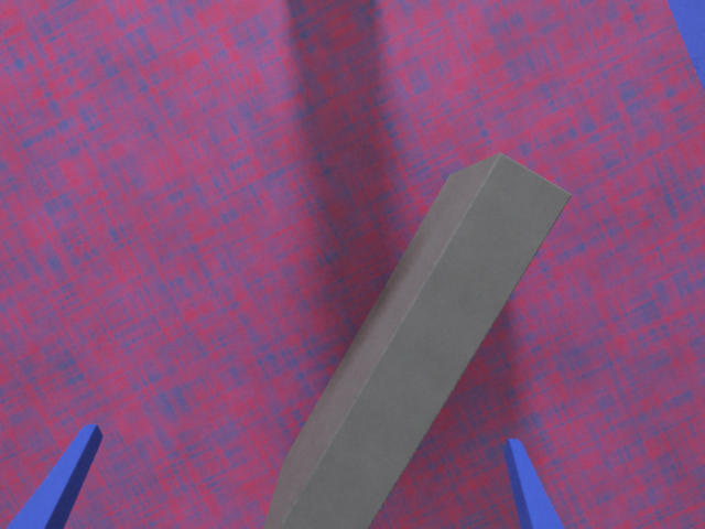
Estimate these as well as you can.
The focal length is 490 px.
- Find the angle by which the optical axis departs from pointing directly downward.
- 6 degrees.
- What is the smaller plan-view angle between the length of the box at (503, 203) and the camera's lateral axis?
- 60 degrees.
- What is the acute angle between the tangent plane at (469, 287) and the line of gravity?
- 90 degrees.
